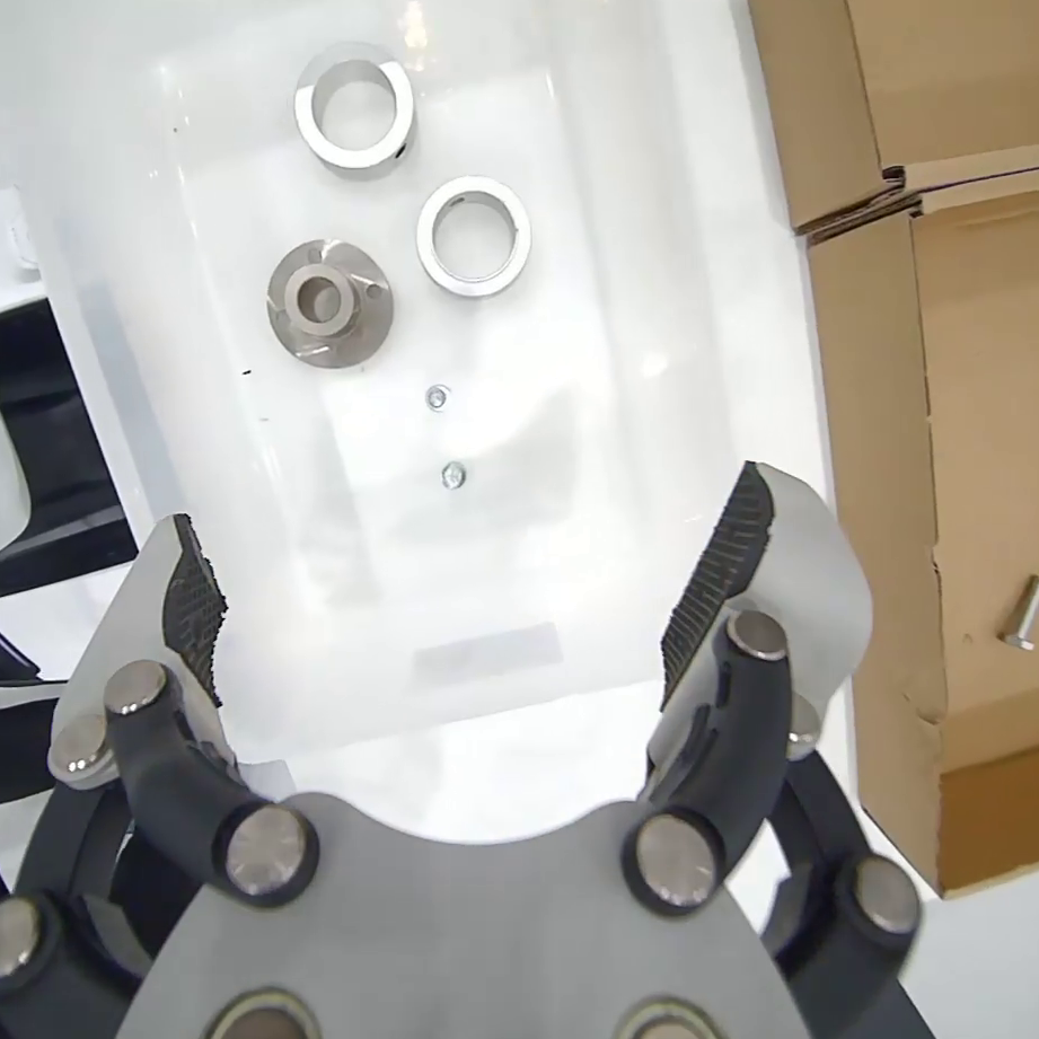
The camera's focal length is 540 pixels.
Input: To reach the flanged hub starting at the bolt located at column 1027, row 613, which would be the wrong way to move in the image, left or right?
Output: right
Input: Which side edge of the image is the flanged hub not nearer to than the bolt located at column 1027, row 613, right or left?
Output: right
Input: Plotting raw top-origin pixel (x, y) centers on a standard y-up chart, which point sits nearer the chart's bottom, the bolt located at column 1027, row 613 or the flanged hub?
Output: the flanged hub
